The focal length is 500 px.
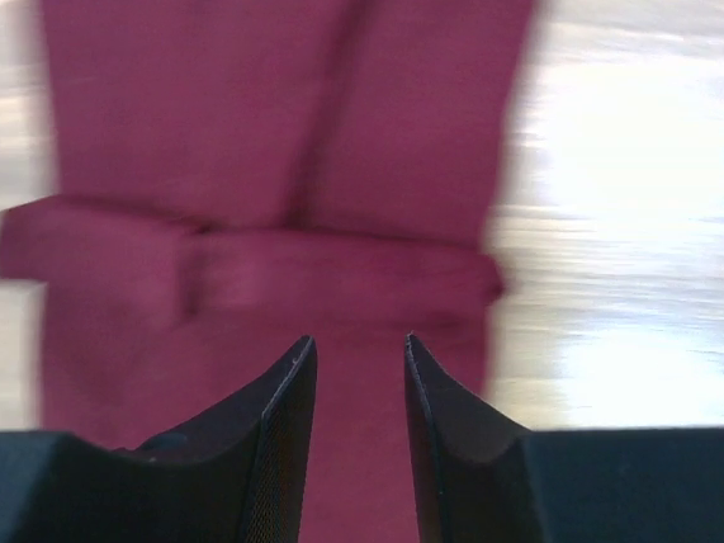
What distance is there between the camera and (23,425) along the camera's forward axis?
1.006 ft

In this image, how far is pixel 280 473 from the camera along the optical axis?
0.088m

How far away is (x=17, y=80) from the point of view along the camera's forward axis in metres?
0.265

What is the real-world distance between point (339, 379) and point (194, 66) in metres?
0.156

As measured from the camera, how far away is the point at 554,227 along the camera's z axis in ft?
0.651

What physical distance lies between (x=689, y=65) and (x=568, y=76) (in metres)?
0.041

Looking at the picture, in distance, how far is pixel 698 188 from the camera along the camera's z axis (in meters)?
0.181

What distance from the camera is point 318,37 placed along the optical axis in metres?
0.202

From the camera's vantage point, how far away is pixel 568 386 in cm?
20.7

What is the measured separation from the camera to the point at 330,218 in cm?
21.9

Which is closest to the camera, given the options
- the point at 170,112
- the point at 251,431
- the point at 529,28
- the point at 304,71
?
the point at 251,431

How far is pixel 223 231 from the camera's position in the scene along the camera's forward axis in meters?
0.223

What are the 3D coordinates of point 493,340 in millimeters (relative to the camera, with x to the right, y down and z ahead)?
(57, 30, 212)

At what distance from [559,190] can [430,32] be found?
3.15 inches

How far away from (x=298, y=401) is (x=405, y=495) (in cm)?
15.3

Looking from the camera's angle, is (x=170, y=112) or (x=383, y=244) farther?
(x=170, y=112)

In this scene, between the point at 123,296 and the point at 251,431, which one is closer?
the point at 251,431

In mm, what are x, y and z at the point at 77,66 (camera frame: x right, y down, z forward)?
(-139, -100, 248)

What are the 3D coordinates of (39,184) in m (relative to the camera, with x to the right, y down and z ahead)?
(-0.174, -0.047, 0.272)

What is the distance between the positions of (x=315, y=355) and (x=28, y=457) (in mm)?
99

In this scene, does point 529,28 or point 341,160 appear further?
point 341,160

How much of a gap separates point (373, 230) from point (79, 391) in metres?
0.199

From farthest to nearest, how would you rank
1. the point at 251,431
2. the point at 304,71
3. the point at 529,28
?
the point at 304,71 > the point at 529,28 > the point at 251,431
